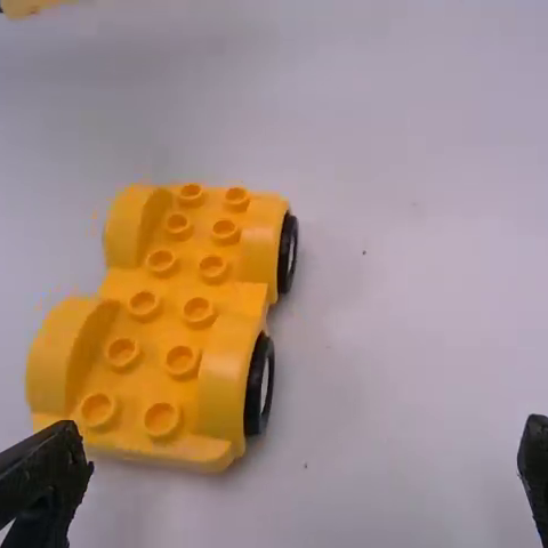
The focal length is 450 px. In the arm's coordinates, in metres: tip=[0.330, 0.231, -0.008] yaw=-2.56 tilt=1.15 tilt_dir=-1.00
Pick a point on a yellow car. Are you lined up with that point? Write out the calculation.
Yellow car: pixel (169, 324)
Where the gripper would land if it went straight down: (300, 486)
Error right in the image ≈ -0.038 m
Error up in the image ≈ 0.037 m
Image right, in the arm's axes = (cos(yaw), sin(yaw)) = (cos(-2.56), sin(-2.56)) = (-0.836, -0.549)
Image up, in the arm's axes = (-sin(yaw), cos(yaw)) = (0.549, -0.836)
Move = error right × image right + error up × image up = -0.038 × (-0.836, -0.549) + 0.037 × (0.549, -0.836) = (0.052, -0.010) m
Goal = tip + move = (0.330, 0.231) + (0.052, -0.010) = (0.382, 0.221) m
Length of the move = √(0.052² + (-0.010)²) = 0.053 m
Lined up (within 0.02 m)? 0.053 ≥ 0.02, so no
